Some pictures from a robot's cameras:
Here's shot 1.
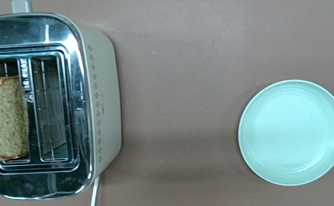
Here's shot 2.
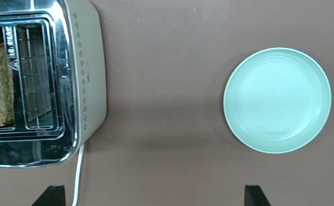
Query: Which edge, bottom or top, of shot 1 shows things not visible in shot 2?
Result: Top
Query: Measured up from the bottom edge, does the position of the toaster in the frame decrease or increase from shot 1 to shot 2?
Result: Increase
